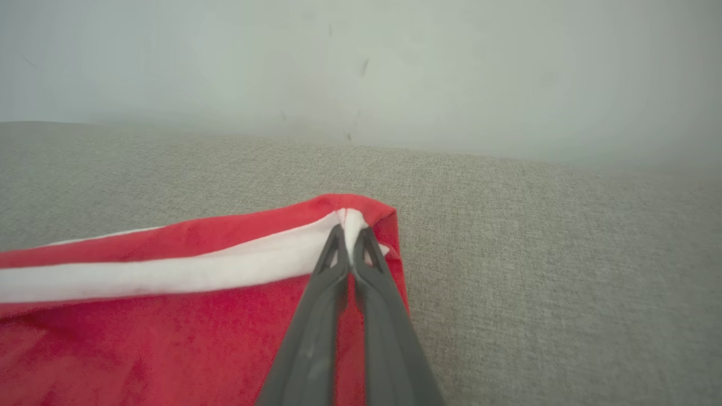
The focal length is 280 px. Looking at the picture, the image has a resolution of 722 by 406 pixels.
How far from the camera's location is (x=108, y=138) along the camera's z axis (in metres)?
0.228

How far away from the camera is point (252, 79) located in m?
0.343

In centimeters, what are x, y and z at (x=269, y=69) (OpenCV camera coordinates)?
(-11.1, -18.4, 32.8)

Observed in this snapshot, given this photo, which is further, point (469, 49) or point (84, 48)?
point (84, 48)

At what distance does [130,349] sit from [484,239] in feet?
0.537

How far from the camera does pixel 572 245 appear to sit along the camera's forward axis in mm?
120

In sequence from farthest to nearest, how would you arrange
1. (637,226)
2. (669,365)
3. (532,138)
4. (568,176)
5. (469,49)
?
1. (532,138)
2. (469,49)
3. (568,176)
4. (637,226)
5. (669,365)

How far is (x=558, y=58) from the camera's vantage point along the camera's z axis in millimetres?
248

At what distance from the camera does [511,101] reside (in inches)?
11.28

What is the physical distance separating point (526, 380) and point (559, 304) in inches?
1.30

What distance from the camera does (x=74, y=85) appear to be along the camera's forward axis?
420 millimetres

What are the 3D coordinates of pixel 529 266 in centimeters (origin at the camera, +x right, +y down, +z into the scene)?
(6.9, 1.8, 11.4)

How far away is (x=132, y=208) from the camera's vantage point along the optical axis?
15.9 cm

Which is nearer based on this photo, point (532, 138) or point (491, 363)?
point (491, 363)

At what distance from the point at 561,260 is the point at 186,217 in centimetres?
18.4

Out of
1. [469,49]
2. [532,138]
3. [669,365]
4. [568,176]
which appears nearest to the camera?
[669,365]

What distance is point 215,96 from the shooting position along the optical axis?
374mm

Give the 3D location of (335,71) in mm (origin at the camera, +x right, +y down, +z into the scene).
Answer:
(-30, -172, 311)

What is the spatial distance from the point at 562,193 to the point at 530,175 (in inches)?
0.77

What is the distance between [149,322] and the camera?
12.2 centimetres

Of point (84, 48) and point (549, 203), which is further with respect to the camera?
point (84, 48)

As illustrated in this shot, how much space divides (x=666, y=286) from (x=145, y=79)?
558mm

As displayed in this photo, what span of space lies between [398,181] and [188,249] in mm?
117
